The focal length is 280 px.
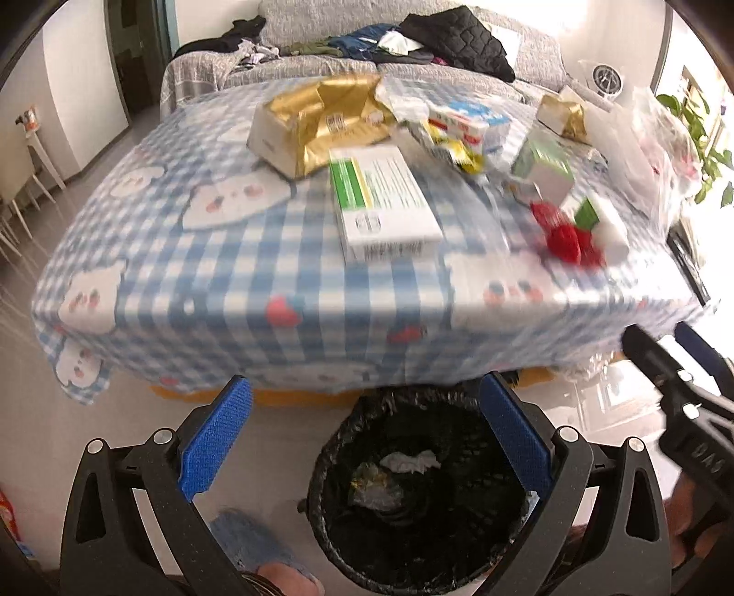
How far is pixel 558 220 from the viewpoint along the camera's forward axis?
181 millimetres

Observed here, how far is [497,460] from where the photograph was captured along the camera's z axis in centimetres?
32.7

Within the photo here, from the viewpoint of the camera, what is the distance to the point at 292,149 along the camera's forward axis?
20.2 centimetres

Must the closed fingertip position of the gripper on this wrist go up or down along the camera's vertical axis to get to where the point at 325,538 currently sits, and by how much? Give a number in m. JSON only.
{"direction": "down", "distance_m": 0.232}

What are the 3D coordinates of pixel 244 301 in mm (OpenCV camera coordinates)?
(-72, 0, 160)

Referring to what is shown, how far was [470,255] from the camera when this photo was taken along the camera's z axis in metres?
0.190

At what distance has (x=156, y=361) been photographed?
0.204 meters

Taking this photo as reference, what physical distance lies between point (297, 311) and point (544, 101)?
66.1cm

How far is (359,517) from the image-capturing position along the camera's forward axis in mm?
380

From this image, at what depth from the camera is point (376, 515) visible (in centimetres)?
40.8

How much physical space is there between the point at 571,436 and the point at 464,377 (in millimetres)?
233

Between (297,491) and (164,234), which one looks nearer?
(164,234)

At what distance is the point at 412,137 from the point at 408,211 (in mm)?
109

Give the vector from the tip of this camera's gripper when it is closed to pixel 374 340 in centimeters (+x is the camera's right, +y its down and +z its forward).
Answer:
(0.7, -0.8, 5.8)

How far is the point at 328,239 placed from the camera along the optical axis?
0.625 ft

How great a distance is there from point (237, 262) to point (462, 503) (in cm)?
49.6

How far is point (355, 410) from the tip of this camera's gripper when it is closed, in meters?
0.218

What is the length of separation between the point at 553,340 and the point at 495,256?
0.116 m

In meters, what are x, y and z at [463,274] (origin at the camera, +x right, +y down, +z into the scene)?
(0.066, -0.018, 0.180)

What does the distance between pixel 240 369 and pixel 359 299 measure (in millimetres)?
137

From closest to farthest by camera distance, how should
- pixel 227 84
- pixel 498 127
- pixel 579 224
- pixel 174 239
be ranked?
1. pixel 174 239
2. pixel 579 224
3. pixel 498 127
4. pixel 227 84

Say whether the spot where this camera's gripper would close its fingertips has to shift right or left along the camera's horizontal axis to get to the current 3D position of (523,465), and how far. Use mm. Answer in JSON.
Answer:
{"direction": "right", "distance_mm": 50}

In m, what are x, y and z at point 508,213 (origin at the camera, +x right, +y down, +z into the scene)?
(0.128, -0.078, 0.222)

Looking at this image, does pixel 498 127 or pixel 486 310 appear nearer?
pixel 486 310

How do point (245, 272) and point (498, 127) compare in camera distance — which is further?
point (498, 127)

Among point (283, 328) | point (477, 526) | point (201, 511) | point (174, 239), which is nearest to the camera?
point (283, 328)

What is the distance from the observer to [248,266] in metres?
0.175
